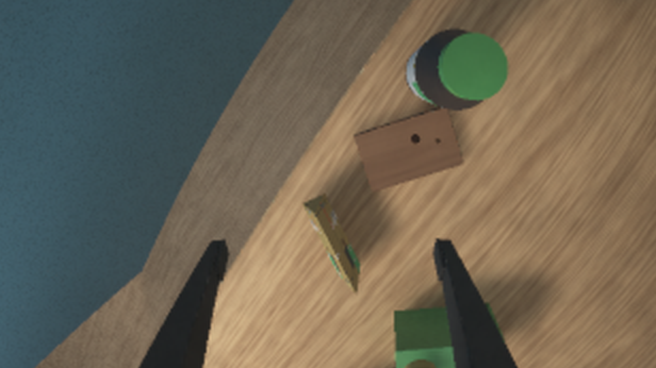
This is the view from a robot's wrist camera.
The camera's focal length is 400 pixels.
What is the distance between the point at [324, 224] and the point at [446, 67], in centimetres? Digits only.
17
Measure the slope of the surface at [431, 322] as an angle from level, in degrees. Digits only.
90
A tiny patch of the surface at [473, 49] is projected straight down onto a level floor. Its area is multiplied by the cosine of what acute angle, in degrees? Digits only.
0
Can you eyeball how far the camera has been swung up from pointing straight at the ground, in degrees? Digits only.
16
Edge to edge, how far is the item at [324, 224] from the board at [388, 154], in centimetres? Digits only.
4
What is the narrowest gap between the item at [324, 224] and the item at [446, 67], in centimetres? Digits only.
11
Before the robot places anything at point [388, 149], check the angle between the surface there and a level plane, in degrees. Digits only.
0
